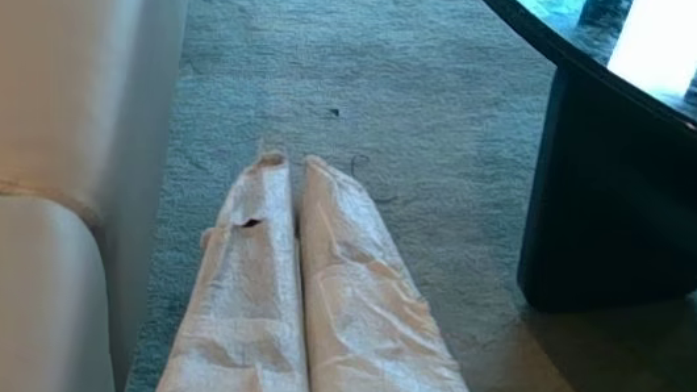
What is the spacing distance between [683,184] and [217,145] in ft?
1.92

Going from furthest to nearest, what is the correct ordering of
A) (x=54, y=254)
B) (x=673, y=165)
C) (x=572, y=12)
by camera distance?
(x=673, y=165) → (x=572, y=12) → (x=54, y=254)

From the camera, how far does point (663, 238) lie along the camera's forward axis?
973 millimetres

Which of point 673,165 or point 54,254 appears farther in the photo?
point 673,165

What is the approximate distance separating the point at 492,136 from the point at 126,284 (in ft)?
2.64

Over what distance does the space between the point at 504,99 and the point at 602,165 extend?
48.6cm

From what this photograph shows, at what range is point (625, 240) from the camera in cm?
95.2

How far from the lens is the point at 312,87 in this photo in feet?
4.29

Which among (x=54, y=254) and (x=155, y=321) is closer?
(x=54, y=254)

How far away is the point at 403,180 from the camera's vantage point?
1167 mm

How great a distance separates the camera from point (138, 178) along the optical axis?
0.57 meters

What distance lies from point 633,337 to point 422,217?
0.28 meters

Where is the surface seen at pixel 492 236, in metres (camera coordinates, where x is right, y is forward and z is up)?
(0.174, 1.109, -0.053)

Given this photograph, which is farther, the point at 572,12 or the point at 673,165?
the point at 673,165

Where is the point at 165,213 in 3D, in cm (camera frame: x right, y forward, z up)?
(-23.6, 106.4, -2.4)

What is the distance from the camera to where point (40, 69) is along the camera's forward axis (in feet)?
1.76

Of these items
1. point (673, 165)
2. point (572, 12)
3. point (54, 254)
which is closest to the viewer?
point (54, 254)

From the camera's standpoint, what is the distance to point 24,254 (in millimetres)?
426

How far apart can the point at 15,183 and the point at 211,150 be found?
27.90 inches

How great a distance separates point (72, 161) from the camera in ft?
1.62

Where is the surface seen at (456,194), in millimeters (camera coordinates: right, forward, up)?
(136, 1161, 0)

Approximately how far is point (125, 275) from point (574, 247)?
55.0 centimetres

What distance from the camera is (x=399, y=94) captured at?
51.83 inches
